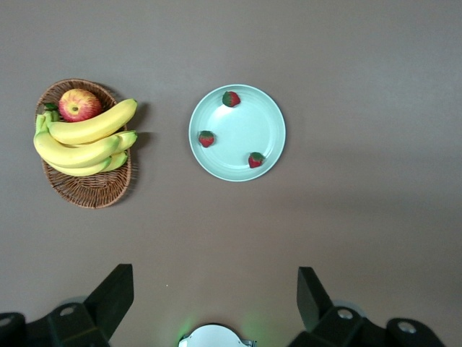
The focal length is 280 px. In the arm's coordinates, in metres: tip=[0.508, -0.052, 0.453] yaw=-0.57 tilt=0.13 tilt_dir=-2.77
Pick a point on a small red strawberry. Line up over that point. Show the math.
Small red strawberry: at (255, 158)
Going straight down, the gripper lands at: (244, 164)
Gap right in the picture ≈ 0.024 m
Gap up in the picture ≈ 0.016 m
Picture right, in the arm's axes = (cos(yaw), sin(yaw)) = (cos(-0.57), sin(-0.57)) = (0.842, -0.540)
Picture up, in the arm's axes = (-sin(yaw), cos(yaw)) = (0.540, 0.842)
Move = gap right · picture right + gap up · picture up = 0.024 · (0.842, -0.540) + 0.016 · (0.540, 0.842) = (0.029, 0.001) m
New position = tip + move = (0.508, -0.052) + (0.029, 0.001) = (0.537, -0.051) m
Distance to move = √(0.029² + 0.001²) = 0.029 m
Lined up to begin with (within 0.02 m)? 0.029 ≥ 0.02, so no
